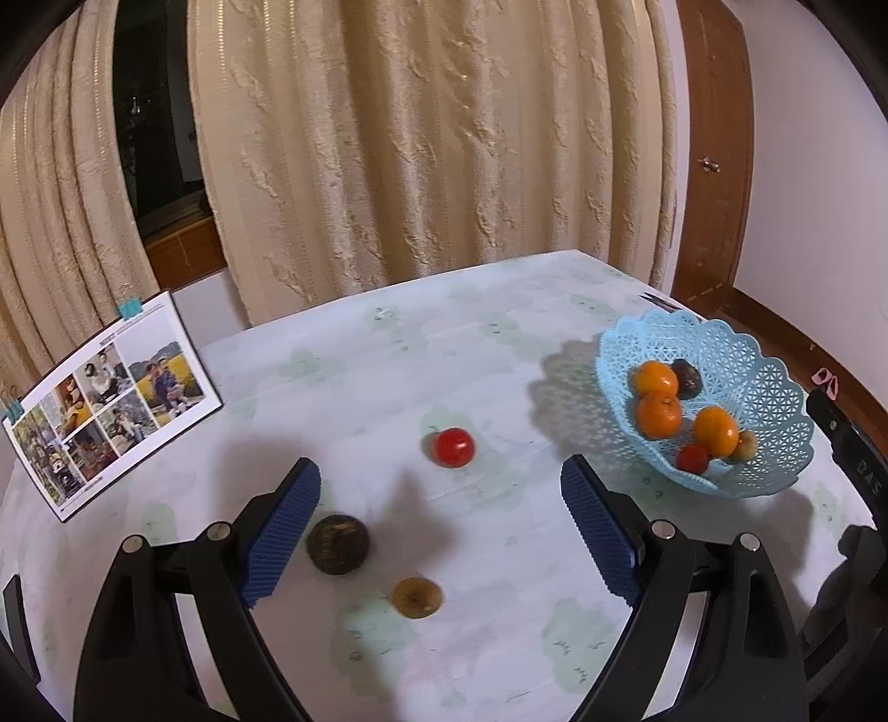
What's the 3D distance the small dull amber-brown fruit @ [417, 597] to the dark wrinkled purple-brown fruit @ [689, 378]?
276 mm

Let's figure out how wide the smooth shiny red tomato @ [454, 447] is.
29 mm

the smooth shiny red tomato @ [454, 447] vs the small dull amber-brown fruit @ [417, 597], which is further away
The smooth shiny red tomato

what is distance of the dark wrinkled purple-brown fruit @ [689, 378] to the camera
245 mm

